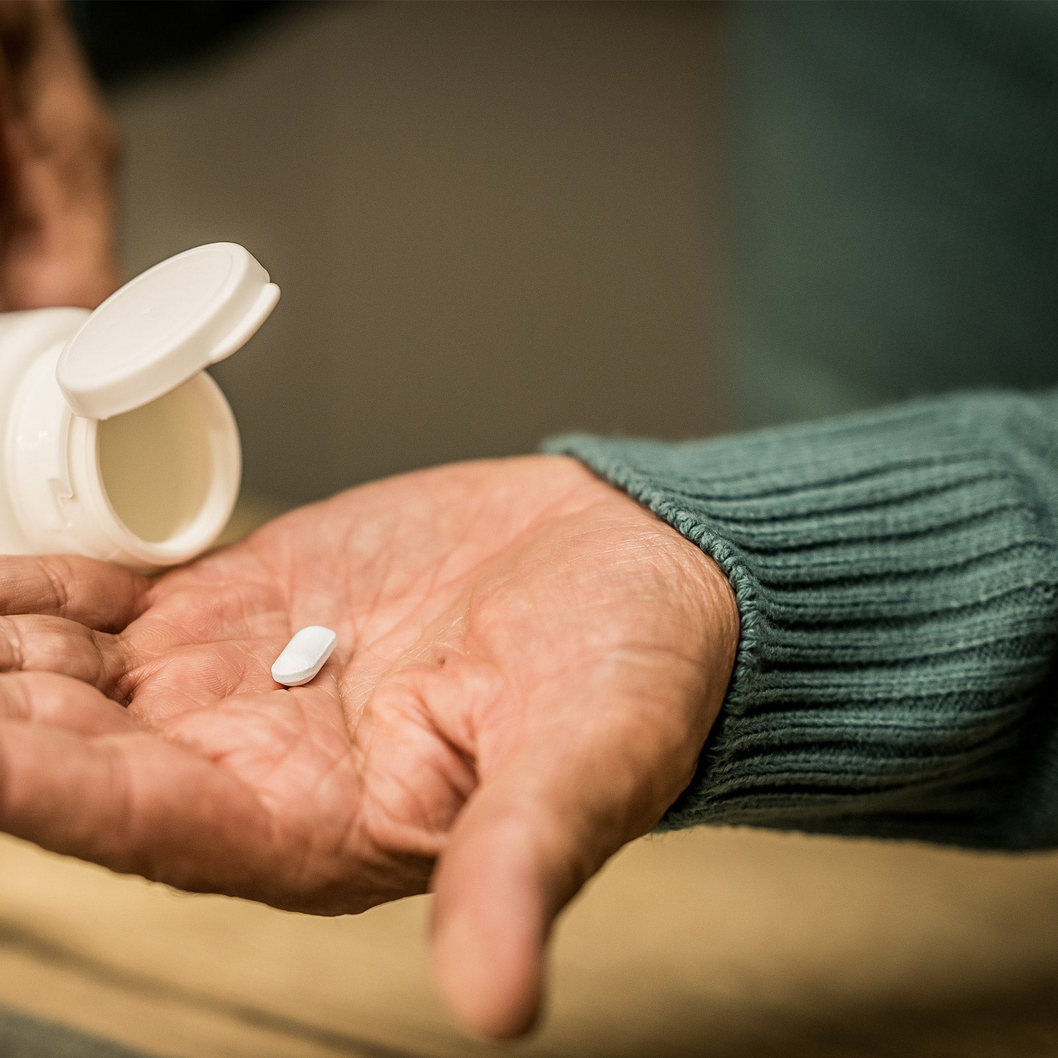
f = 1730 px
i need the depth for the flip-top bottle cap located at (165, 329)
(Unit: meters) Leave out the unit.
0.281

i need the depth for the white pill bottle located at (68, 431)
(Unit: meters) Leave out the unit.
0.291

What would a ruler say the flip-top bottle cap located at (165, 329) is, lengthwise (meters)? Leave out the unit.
0.039

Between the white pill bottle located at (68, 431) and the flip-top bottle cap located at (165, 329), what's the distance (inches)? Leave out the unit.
1.0

